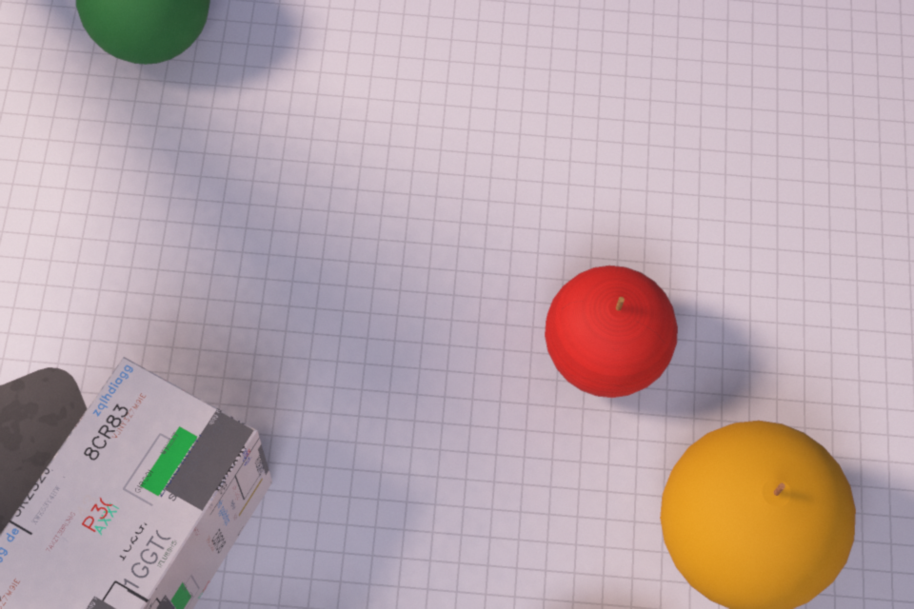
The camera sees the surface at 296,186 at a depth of 30.6 inches.
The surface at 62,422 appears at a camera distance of 28.6 inches.
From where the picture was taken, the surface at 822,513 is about 25.3 inches away.
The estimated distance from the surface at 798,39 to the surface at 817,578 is 12.2 inches.
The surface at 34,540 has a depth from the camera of 24.5 inches.
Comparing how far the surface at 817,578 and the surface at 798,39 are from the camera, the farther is the surface at 798,39.
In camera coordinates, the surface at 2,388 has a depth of 28.8 inches.
